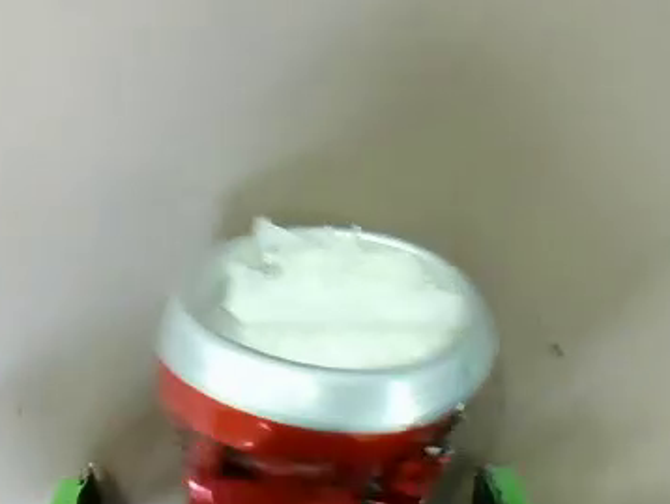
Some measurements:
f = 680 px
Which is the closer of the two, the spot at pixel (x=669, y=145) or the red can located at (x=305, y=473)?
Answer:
red can located at (x=305, y=473)
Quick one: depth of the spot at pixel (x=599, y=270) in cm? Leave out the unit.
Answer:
13.4
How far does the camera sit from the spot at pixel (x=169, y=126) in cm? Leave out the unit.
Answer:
12.1
